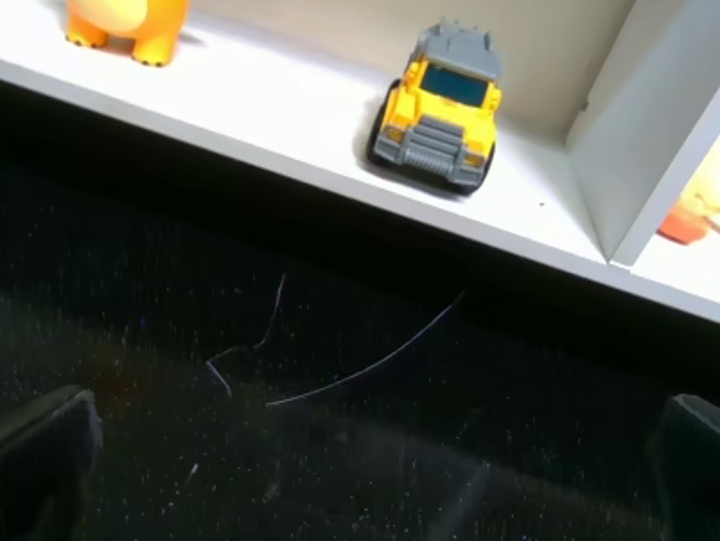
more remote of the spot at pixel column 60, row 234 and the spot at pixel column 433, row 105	The spot at pixel column 60, row 234.
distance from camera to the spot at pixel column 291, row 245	39.5 cm.
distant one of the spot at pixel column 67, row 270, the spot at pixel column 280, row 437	The spot at pixel column 67, row 270.
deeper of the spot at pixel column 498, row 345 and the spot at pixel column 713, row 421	The spot at pixel column 498, row 345.
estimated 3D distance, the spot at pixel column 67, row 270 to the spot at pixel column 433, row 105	21.7 cm.
